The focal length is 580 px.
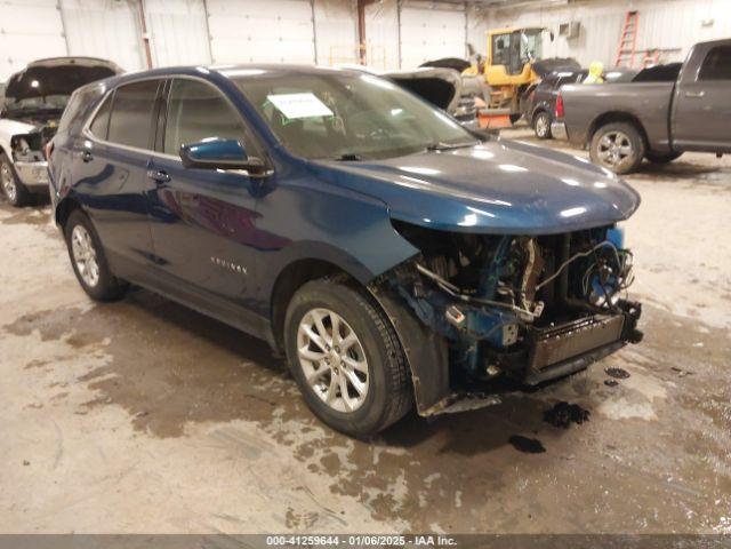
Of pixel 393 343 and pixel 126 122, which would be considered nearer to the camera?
pixel 393 343

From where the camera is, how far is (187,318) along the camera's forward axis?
13.1 feet

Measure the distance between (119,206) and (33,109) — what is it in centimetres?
569

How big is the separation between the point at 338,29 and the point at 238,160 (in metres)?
17.4

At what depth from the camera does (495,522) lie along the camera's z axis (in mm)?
2109

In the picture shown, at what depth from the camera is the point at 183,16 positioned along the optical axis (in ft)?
48.4

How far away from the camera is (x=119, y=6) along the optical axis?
13.9m

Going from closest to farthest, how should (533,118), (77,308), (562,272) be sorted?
(562,272)
(77,308)
(533,118)

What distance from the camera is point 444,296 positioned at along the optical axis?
2197 millimetres

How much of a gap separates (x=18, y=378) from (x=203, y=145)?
1.87 meters

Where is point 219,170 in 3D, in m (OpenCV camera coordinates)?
(-0.71, -0.50, 2.81)

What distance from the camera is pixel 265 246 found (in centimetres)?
262

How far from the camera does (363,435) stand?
2529 mm

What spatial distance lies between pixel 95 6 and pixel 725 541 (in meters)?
15.6

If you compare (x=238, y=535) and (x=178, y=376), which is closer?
(x=238, y=535)

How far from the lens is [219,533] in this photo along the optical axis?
2098 mm

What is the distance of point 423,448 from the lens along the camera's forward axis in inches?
99.3

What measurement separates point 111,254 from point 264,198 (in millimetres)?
1801

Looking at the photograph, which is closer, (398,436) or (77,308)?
(398,436)

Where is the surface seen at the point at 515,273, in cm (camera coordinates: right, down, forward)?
(60, 0, 231)

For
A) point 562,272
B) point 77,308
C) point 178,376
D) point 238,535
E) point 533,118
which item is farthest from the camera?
point 533,118

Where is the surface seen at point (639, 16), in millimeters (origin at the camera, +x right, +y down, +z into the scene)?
(9389, -8840, 19812)

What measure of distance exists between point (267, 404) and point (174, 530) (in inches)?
34.0
